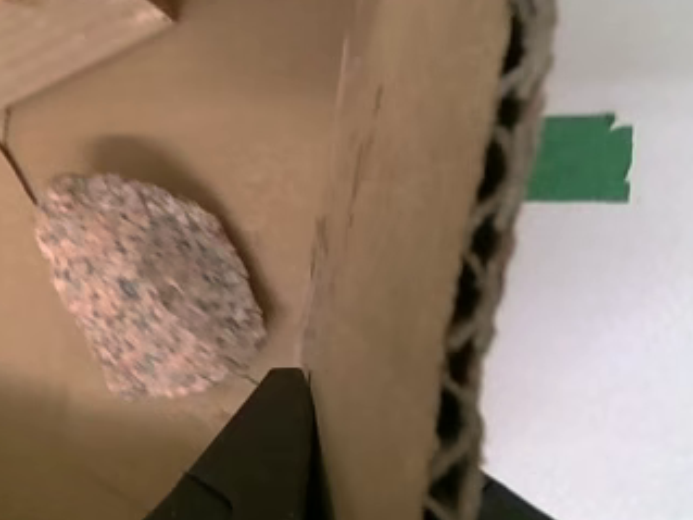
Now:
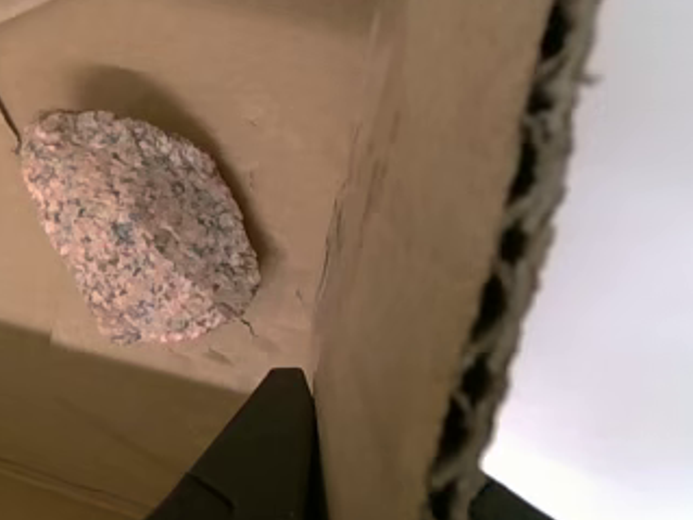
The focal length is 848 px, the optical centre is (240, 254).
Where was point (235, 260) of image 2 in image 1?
[240, 315]
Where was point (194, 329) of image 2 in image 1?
[199, 383]
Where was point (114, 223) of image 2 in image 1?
[121, 279]
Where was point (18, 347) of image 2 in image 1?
[34, 411]
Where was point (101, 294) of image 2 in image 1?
[109, 350]
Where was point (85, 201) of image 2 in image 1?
[94, 259]
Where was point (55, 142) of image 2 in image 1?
[66, 203]
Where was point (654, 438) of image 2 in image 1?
[672, 490]
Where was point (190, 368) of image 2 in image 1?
[199, 429]
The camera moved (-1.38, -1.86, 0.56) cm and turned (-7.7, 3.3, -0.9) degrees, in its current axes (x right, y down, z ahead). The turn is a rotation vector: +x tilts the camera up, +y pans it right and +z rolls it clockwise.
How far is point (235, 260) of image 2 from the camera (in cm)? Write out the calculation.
Same point in image 1: (240, 315)
Lens distortion: small
Without the rotation = (240, 315) rotated by (7.7, -3.3, 0.9) degrees = (191, 200)
Disparity in y = 200 - 260 = -60 px
Pixels from centre = 200 - 254 = -54 px
Depth = (focal length · move down - pixels from centre · move ahead) / disparity = (848 · (-1.86) - (-54) · 0.56) / (-60) = (-1577.28 - (-30.24)) / (-60) = -1547.04 / (-60) = 25.8 cm
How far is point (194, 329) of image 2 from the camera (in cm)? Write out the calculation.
Same point in image 1: (199, 383)
Lens distortion: small
Without the rotation = (199, 383) rotated by (7.7, -3.3, 0.9) degrees = (149, 267)
Disparity in y = 267 - 329 = -62 px
Pixels from centre = 267 - 254 = 13 px
Depth = (focal length · move down - pixels from centre · move ahead) / disparity = (848 · (-1.86) - 13 · 0.56) / (-62) = (-1577.28 - 7.28) / (-62) = -1584.56 / (-62) = 25.6 cm
